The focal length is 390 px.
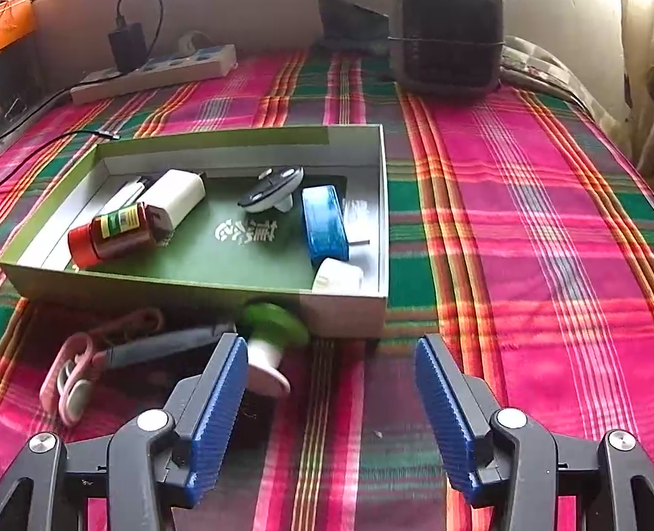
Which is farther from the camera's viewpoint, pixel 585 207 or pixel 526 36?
pixel 526 36

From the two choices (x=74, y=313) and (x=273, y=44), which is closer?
(x=74, y=313)

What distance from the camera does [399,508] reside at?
0.438 ft

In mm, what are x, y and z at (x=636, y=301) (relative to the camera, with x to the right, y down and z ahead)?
(189, 25, 185)

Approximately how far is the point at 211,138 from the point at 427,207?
166 millimetres

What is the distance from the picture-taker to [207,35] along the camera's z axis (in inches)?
20.07

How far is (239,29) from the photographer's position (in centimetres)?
50.6

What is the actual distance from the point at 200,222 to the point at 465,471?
0.226 m

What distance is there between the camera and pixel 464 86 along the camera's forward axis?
360mm

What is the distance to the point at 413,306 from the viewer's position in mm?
201

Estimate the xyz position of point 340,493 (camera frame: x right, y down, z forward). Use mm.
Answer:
(5, 92, 140)

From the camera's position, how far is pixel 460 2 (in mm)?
299

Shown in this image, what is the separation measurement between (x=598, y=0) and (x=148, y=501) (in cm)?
72.2

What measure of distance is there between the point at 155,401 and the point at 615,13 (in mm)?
746

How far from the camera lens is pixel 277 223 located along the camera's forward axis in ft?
0.809

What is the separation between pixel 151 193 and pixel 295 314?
147 mm

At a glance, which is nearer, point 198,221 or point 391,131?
point 198,221

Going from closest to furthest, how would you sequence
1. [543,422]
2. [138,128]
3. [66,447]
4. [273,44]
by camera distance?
[66,447], [543,422], [138,128], [273,44]

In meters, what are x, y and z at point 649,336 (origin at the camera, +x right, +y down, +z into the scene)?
(0.186, 0.044, 0.168)

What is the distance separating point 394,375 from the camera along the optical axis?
175 millimetres

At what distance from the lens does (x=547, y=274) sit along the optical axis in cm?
20.7

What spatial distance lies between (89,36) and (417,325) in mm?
686

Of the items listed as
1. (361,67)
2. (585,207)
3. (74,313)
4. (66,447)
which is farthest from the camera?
(361,67)
